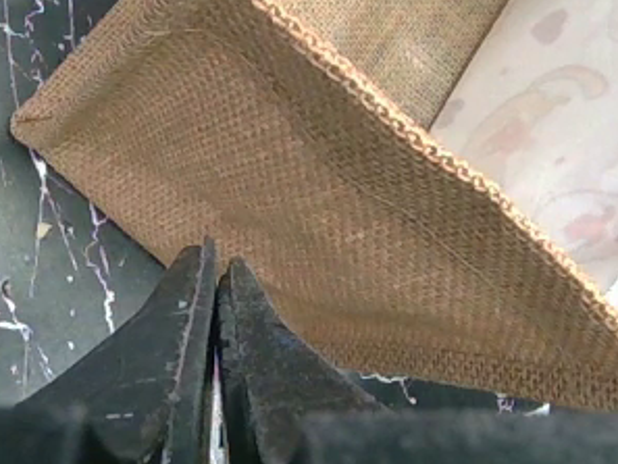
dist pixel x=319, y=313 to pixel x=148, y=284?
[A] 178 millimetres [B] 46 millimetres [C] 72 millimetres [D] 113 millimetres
C
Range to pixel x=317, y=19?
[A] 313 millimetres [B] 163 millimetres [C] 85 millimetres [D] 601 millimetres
A
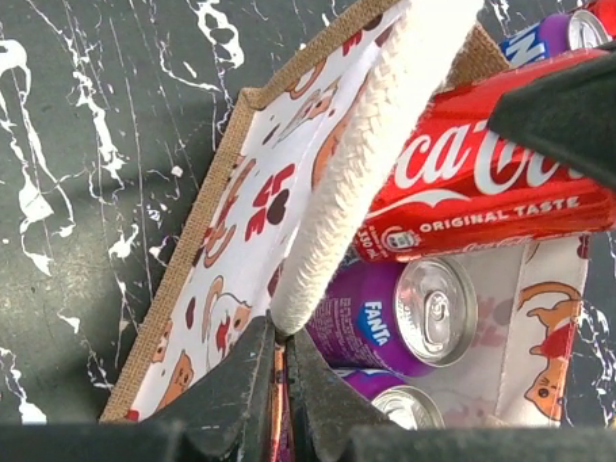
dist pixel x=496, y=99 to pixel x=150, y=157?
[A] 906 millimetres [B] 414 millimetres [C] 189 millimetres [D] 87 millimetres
C
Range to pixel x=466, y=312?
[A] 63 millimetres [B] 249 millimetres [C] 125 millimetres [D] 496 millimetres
B
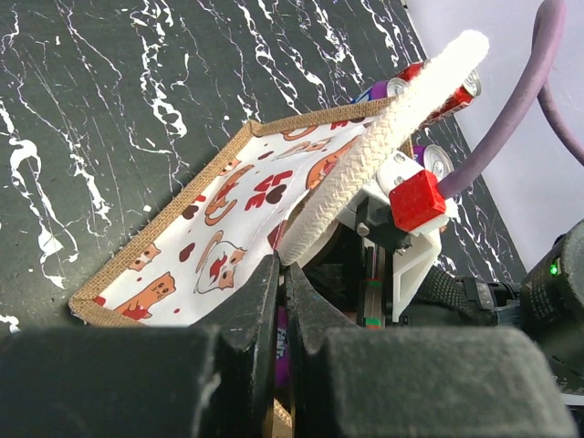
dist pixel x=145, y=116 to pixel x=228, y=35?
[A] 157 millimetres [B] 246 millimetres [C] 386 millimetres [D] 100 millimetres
A
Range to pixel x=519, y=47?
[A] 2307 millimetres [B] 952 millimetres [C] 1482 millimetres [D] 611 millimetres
D
